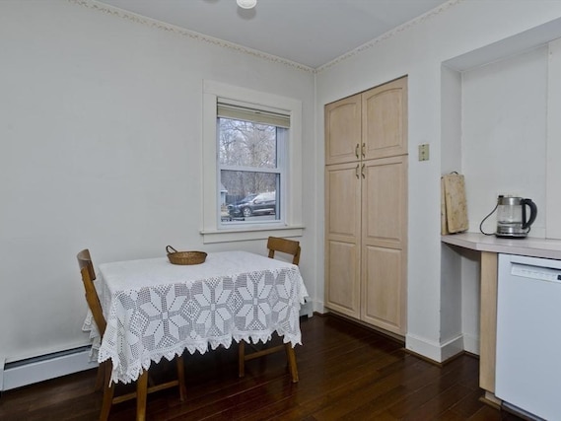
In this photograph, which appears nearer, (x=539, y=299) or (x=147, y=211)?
(x=539, y=299)

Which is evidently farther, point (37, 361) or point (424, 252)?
point (424, 252)

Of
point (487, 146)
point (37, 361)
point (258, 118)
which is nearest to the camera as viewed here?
point (37, 361)

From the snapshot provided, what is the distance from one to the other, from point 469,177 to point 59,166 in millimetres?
3006

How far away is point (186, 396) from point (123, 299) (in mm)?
834

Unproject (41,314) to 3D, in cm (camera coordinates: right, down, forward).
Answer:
(-160, 69, 206)

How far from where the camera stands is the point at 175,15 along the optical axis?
237 cm

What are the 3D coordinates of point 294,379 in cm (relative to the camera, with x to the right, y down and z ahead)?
(9, 110, 208)

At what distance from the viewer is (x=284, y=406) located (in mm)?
1827

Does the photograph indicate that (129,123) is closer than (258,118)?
Yes

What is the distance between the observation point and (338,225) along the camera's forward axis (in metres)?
3.23

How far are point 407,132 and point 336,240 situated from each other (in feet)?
4.01

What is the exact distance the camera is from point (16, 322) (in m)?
1.98

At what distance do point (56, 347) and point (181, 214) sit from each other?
125cm

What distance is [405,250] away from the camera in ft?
8.64

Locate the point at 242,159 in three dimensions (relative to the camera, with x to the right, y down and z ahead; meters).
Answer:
(-0.37, -0.49, 3.01)

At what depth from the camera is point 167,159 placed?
8.26ft

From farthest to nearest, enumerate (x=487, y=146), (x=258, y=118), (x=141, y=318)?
1. (x=258, y=118)
2. (x=487, y=146)
3. (x=141, y=318)

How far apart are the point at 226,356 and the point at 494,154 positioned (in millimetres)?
2527

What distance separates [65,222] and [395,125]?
2616mm

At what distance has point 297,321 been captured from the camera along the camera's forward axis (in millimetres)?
2043

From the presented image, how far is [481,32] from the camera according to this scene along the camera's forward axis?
214 cm

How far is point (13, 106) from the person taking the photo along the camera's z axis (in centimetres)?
195
